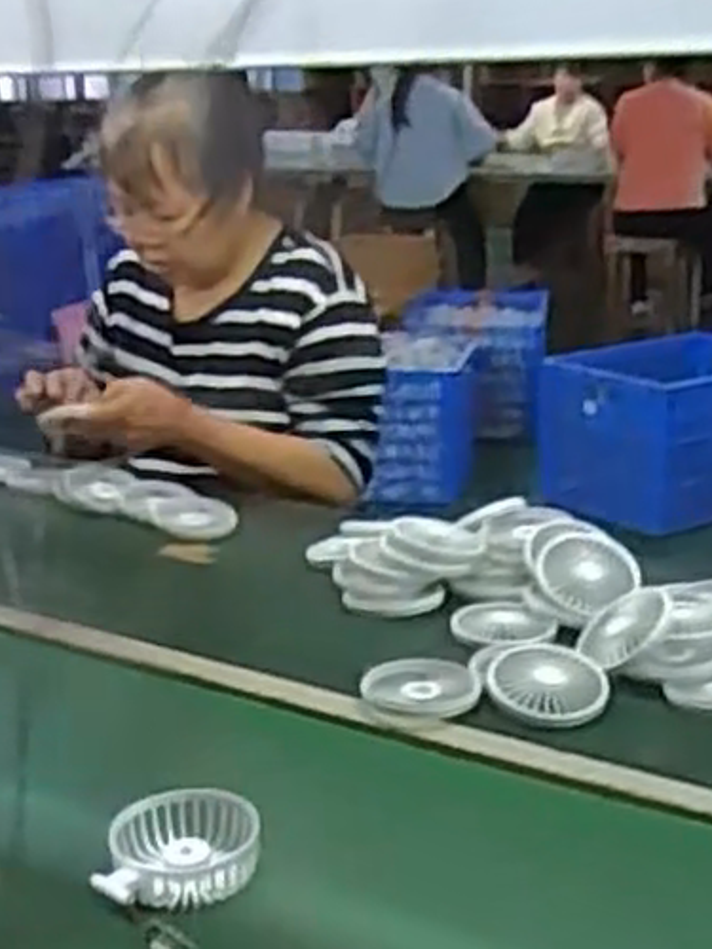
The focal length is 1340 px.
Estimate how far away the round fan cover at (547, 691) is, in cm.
99.8
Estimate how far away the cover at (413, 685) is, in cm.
101.7
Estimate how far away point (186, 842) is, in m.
0.79
